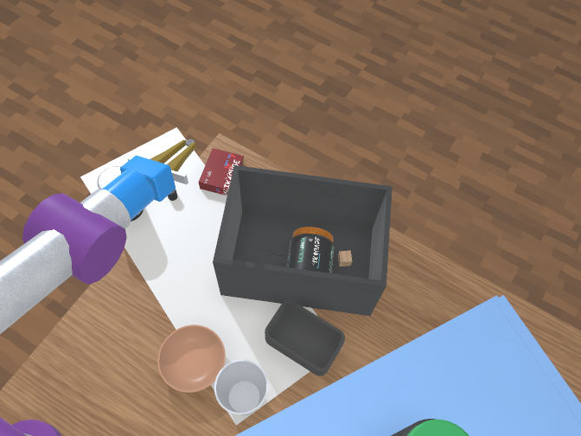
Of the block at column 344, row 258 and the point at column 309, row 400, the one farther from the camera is the block at column 344, row 258.
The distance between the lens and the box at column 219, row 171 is 46.6 inches.
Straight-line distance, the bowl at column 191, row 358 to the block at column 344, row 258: 14.0 inches.
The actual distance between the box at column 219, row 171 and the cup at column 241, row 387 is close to 17.9 inches.
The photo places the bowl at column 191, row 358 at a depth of 40.3 inches.
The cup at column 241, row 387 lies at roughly 39.5 inches from the camera.
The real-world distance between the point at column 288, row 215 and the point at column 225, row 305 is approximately 9.1 inches.
